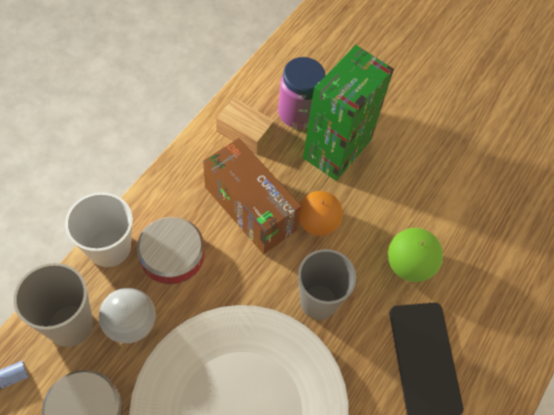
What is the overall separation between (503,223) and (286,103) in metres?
0.35

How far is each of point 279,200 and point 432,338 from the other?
0.876 feet

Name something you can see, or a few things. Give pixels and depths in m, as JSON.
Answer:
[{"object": "can", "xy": [81, 409], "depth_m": 0.807}, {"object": "phone", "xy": [425, 362], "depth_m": 0.879}, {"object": "ball", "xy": [127, 315], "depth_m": 0.830}]

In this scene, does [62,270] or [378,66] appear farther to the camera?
[378,66]

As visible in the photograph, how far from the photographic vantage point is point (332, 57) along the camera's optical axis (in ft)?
3.63

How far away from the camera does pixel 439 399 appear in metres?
0.86

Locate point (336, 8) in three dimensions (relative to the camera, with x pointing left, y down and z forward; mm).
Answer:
(-98, -330, 1155)

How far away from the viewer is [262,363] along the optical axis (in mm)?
873

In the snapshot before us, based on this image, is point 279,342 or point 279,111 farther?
point 279,111

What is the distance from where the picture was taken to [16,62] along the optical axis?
6.919 feet

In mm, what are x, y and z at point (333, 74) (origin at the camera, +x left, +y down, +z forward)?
(-71, -168, 877)

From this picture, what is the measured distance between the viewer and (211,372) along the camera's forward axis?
86.5 centimetres

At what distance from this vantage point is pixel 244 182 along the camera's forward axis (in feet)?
2.98

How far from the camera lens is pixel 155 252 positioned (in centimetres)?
90.0

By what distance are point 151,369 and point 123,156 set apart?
121.7 cm

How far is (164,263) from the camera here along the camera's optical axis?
2.934 ft

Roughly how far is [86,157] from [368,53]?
125.9 centimetres

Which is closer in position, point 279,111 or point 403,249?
point 403,249
